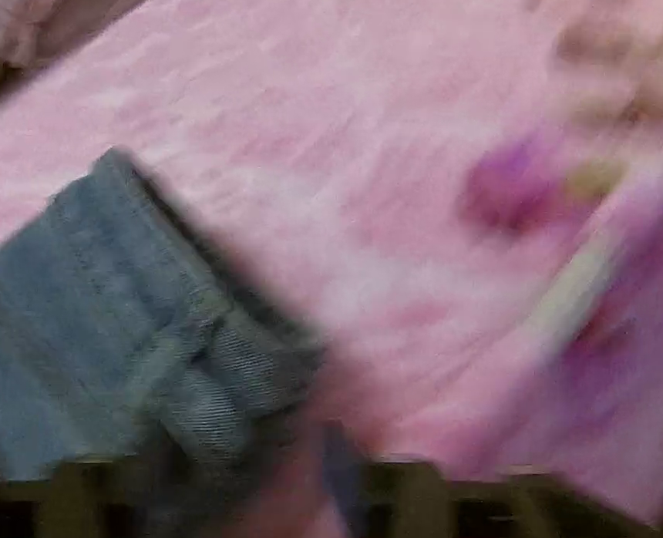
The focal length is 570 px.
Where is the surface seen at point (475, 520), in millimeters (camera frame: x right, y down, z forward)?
(23, 38, 82)

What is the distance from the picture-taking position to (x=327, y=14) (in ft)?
1.52

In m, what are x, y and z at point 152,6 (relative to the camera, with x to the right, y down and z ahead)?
(-0.247, -0.385, 0.755)

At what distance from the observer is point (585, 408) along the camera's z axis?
0.678ft

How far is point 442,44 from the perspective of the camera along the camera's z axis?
0.34 m

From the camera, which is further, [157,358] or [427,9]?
[427,9]

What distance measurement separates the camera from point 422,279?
215mm

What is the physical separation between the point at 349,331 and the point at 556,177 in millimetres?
106

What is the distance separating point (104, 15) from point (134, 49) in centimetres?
21.7

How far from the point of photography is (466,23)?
0.35 meters

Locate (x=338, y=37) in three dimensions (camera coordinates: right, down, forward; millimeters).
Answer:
(9, -175, 417)

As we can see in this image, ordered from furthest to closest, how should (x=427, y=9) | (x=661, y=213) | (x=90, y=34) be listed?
(x=90, y=34) → (x=427, y=9) → (x=661, y=213)

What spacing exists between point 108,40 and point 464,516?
79.7 centimetres

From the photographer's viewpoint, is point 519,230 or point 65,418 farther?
point 519,230

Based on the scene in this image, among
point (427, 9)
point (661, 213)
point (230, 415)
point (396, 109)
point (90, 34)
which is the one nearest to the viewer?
point (230, 415)

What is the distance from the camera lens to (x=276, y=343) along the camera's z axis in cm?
16.9

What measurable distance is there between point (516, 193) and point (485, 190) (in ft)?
0.05

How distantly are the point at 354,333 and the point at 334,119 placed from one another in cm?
16.0

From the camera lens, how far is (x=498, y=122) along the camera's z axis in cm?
26.4

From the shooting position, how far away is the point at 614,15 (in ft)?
0.98

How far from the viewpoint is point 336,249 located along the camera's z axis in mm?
246

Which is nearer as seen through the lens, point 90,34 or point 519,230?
point 519,230

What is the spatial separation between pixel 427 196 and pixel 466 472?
0.12 m
